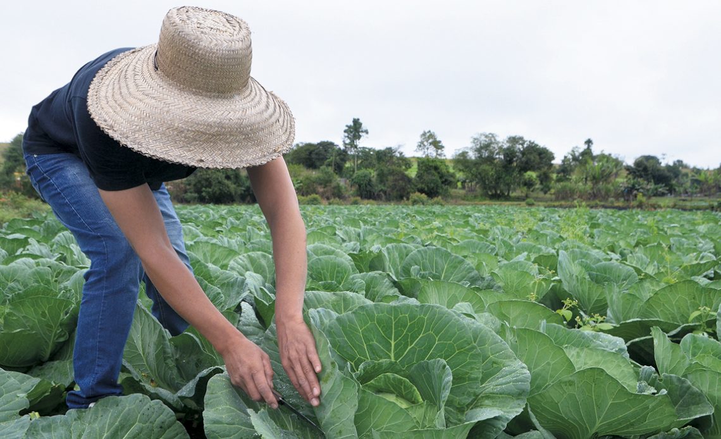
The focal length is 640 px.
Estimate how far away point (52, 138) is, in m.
1.85
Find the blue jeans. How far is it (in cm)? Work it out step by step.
Pixel: (103, 272)
Opposite edges: (75, 155), (120, 391)
Span in the image = sqrt((120 - 75)^2 + (391 - 155)^2) = 240 px
Real span ≈ 63.0 cm
Distance from the camera = focal length * real span / span in the image = 640 * 63.0 / 240 = 168.0 cm
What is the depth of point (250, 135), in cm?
145.4
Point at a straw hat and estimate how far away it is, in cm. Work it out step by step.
Pixel: (191, 96)
Opposite edges: (98, 73), (294, 122)
Span in the image = sqrt((294 - 98)^2 + (122 - 73)^2) = 202 px
Real span ≈ 44.1 cm
Distance from the camera = focal length * real span / span in the image = 640 * 44.1 / 202 = 139.7 cm
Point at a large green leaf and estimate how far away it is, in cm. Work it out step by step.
Pixel: (446, 345)
Opposite edges: (338, 315), (525, 396)
Span in the image = sqrt((525 - 338)^2 + (396 - 315)^2) = 204 px
Real span ≈ 43.3 cm
Distance from the camera = focal length * real span / span in the image = 640 * 43.3 / 204 = 135.8 cm
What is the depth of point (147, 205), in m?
1.47
